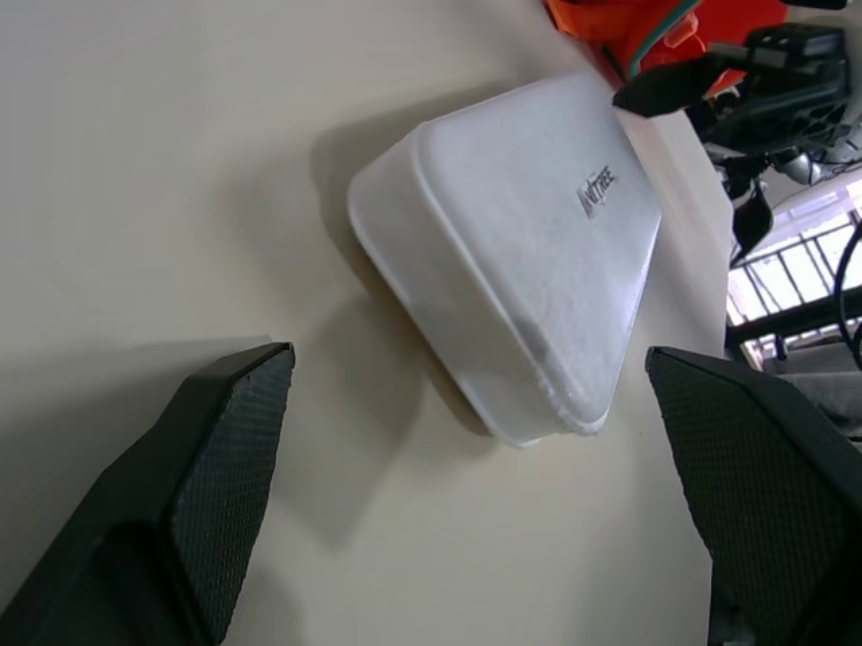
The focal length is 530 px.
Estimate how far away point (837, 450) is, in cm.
6.2
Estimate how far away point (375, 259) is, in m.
0.121
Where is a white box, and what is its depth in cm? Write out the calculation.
Pixel: (507, 218)
Edge pixels: (461, 110), (596, 430)
Size in pixels = √((596 − 461)² + (430 − 110)²) = 347 px
Actual size ≈ 8.2 cm
Depth = focal length × actual size ÷ size in pixels = 530 × 8.2 ÷ 347 = 12.5 cm
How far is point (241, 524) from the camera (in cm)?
7.4
